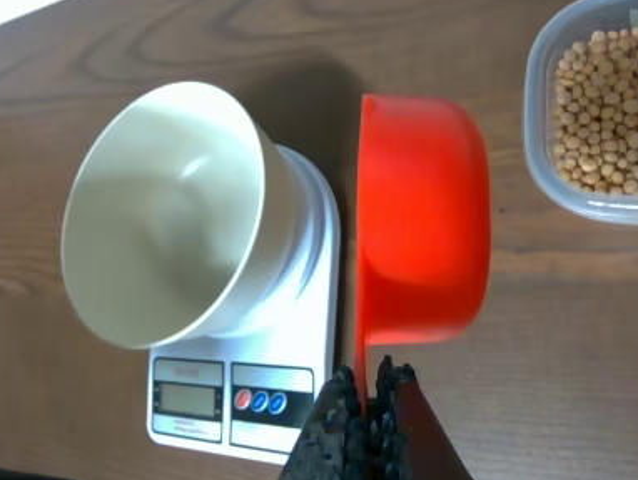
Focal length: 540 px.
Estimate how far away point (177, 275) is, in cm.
39.3
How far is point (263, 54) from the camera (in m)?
0.464
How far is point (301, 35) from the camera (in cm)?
45.0
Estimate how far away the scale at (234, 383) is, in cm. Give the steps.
Physical size: about 20.7 cm
Edge pixels: (195, 449), (329, 187)
Apparent size = sqrt((329 - 195)^2 + (449 - 187)^2) = 294 px
Distance from the camera = focal length * physical size / apparent size = 540 * 20.7 / 294 = 38.0 cm
